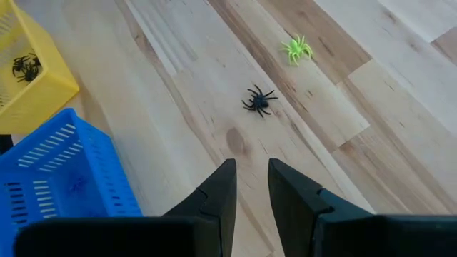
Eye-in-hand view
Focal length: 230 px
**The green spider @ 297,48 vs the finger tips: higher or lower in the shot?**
Higher.

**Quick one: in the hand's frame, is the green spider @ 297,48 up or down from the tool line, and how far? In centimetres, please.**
Up: 4.9 centimetres.

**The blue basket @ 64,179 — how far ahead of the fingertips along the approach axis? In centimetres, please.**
13.3 centimetres.

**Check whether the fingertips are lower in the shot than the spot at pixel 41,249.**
No.

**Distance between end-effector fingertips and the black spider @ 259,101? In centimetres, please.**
13.4 centimetres.

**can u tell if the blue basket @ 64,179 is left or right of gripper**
Left.

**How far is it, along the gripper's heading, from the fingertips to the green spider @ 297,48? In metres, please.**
0.154 metres.

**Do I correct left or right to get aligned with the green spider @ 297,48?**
Right.

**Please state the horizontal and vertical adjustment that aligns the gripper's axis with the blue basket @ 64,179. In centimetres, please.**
Left: 20.6 centimetres, down: 9.4 centimetres.

